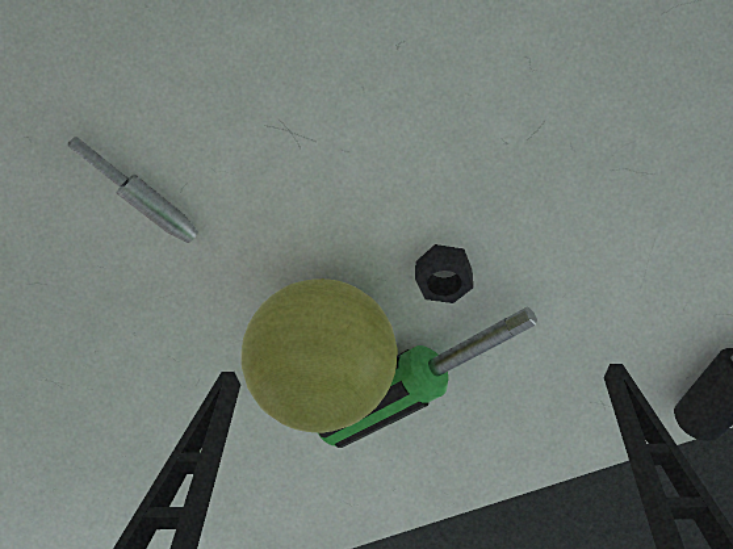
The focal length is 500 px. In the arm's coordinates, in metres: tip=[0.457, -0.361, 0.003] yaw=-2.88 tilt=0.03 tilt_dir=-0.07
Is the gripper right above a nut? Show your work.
Nut: pixel (444, 284)
Going straight down, the gripper lands at: (424, 246)
Offset right in the image ≈ 0.007 m
Offset up in the image ≈ -0.015 m
Image right, in the arm's axes = (cos(yaw), sin(yaw)) = (cos(-2.88), sin(-2.88)) = (-0.966, -0.259)
Image up, in the arm's axes = (-sin(yaw), cos(yaw)) = (0.259, -0.966)
Move = offset right × image right + offset up × image up = 0.007 × (-0.966, -0.259) + (-0.015) × (0.259, -0.966) = (-0.011, 0.013) m
Goal = tip + move = (0.457, -0.361) + (-0.011, 0.013) = (0.446, -0.348) m
Distance to move = √((-0.011)² + 0.013²) = 0.017 m
Lined up (within 0.02 m)? 0.017 < 0.02, so yes
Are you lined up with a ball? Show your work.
Ball: pixel (318, 355)
Going straight down, the gripper lands at: (424, 246)
Offset right in the image ≈ -0.034 m
Offset up in the image ≈ -0.007 m
Image right, in the arm's axes = (cos(yaw), sin(yaw)) = (cos(-2.88), sin(-2.88)) = (-0.966, -0.259)
Image up, in the arm's axes = (-sin(yaw), cos(yaw)) = (0.259, -0.966)
Move = offset right × image right + offset up × image up = -0.034 × (-0.966, -0.259) + (-0.007) × (0.259, -0.966) = (0.031, 0.016) m
Goal = tip + move = (0.457, -0.361) + (0.031, 0.016) = (0.488, -0.345) m
Distance to move = √(0.031² + 0.016²) = 0.035 m
Lined up (within 0.02 m)? 0.035 ≥ 0.02, so no
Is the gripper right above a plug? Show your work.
Plug: pixel (139, 195)
Going straight down, the gripper lands at: (424, 246)
Offset right in the image ≈ -0.092 m
Offset up in the image ≈ 0.027 m
Image right, in the arm's axes = (cos(yaw), sin(yaw)) = (cos(-2.88), sin(-2.88)) = (-0.966, -0.259)
Image up, in the arm's axes = (-sin(yaw), cos(yaw)) = (0.259, -0.966)
Move = offset right × image right + offset up × image up = -0.092 × (-0.966, -0.259) + 0.027 × (0.259, -0.966) = (0.096, -0.002) m
Goal = tip + move = (0.457, -0.361) + (0.096, -0.002) = (0.553, -0.363) m
Distance to move = √(0.096² + (-0.002)²) = 0.096 m
Lined up (within 0.02 m)? 0.096 ≥ 0.02, so no
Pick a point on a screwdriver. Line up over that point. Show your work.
Screwdriver: pixel (427, 377)
Going straight down, the gripper lands at: (424, 246)
Offset right in the image ≈ 0.001 m
Offset up in the image ≈ -0.053 m
Image right, in the arm's axes = (cos(yaw), sin(yaw)) = (cos(-2.88), sin(-2.88)) = (-0.966, -0.259)
Image up, in the arm's axes = (-sin(yaw), cos(yaw)) = (0.259, -0.966)
Move = offset right × image right + offset up × image up = 0.001 × (-0.966, -0.259) + (-0.053) × (0.259, -0.966) = (-0.015, 0.051) m
Goal = tip + move = (0.457, -0.361) + (-0.015, 0.051) = (0.442, -0.310) m
Distance to move = √((-0.015)² + 0.051²) = 0.053 m
Already lined up (within 0.02 m)? 0.053 ≥ 0.02, so no
